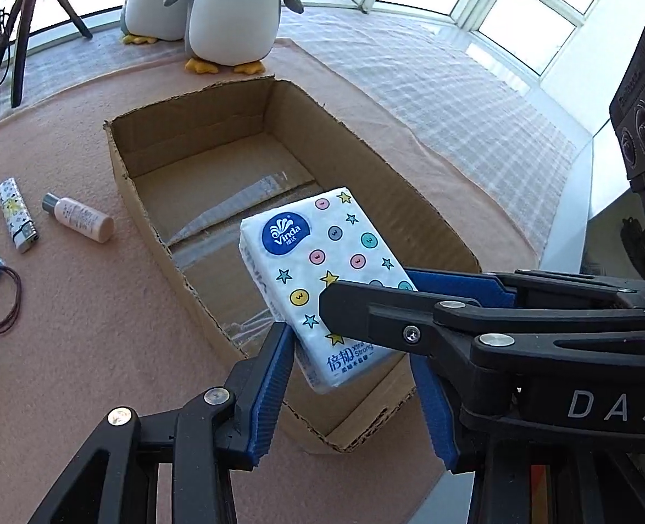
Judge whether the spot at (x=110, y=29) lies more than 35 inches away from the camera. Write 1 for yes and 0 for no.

0

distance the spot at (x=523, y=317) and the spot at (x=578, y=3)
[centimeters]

161.6 centimeters

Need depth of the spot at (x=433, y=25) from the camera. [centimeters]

94.3 centimeters

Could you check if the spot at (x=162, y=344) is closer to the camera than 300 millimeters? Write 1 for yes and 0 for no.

1

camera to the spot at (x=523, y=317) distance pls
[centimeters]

6.7 centimeters

